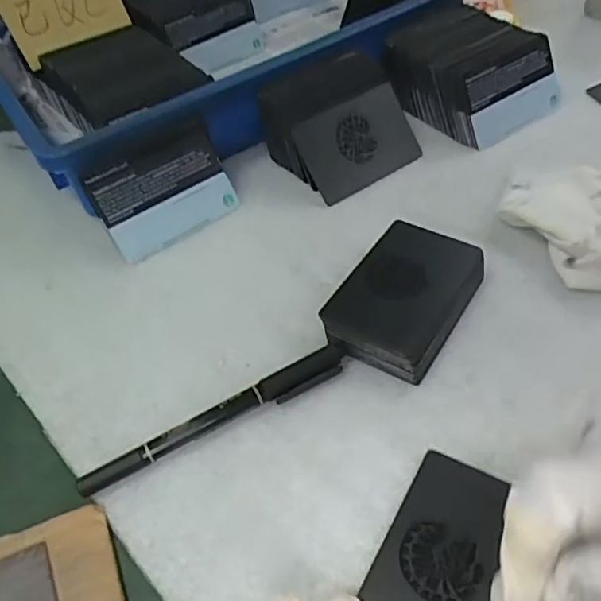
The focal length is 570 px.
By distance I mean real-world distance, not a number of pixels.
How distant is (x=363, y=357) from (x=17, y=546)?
0.178 metres

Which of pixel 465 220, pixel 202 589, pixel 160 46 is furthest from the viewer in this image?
pixel 160 46

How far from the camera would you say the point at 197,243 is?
36.6 centimetres

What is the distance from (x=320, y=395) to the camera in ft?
0.933

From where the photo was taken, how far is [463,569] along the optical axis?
0.740 ft

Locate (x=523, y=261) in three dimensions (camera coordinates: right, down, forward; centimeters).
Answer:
(12.9, -2.2, 33.0)

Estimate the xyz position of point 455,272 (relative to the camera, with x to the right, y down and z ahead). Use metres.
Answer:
(0.084, -0.015, 0.311)

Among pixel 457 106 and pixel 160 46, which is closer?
pixel 457 106

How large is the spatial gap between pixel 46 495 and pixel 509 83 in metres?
0.387

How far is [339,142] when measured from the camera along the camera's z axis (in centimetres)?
38.7

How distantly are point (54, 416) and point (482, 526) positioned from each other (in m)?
0.211

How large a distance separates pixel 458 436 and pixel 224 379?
120 mm

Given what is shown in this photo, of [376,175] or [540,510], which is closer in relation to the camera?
[540,510]

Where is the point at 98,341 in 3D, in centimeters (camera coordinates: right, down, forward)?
(-11.3, 2.3, 32.2)

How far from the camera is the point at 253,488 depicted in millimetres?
258

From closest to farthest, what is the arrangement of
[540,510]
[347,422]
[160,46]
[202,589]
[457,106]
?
[540,510]
[202,589]
[347,422]
[457,106]
[160,46]

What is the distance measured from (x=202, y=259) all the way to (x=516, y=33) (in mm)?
285

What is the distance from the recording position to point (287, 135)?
0.388m

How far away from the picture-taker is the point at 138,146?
358 mm

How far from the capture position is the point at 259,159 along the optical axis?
42.3 centimetres

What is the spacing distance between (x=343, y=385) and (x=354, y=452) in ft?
0.116

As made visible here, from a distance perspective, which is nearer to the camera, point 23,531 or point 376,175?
point 23,531

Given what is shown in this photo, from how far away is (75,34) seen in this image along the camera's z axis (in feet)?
1.506
